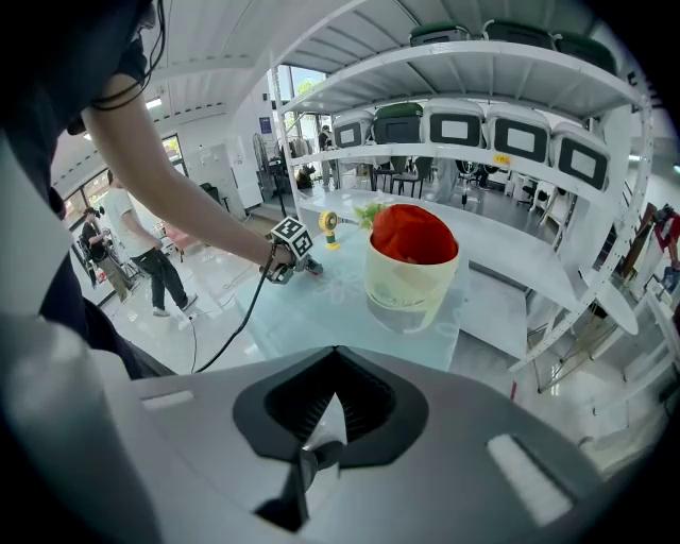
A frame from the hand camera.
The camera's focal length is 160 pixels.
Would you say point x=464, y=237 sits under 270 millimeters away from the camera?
no
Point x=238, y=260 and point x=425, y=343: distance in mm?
2362
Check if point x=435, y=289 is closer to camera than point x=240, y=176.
yes
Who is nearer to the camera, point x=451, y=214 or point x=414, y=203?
point x=451, y=214
